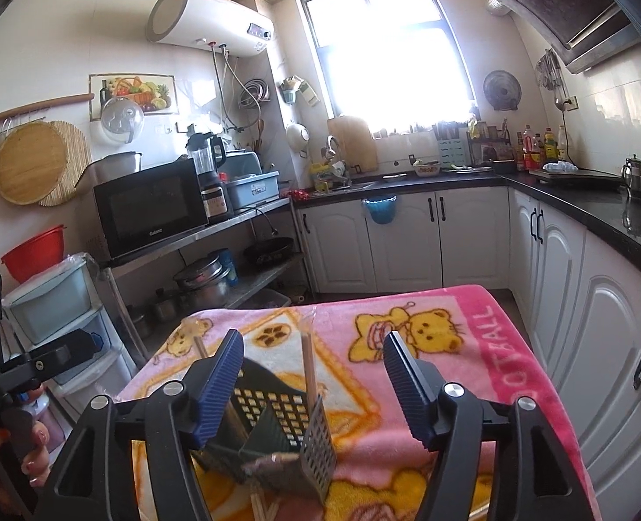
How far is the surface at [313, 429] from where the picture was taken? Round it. About 20 cm.
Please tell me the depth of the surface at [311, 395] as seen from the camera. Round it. Looks like 21 cm.
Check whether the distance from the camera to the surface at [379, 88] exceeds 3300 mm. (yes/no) No.
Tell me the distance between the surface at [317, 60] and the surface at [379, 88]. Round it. They're about 57 cm apart.
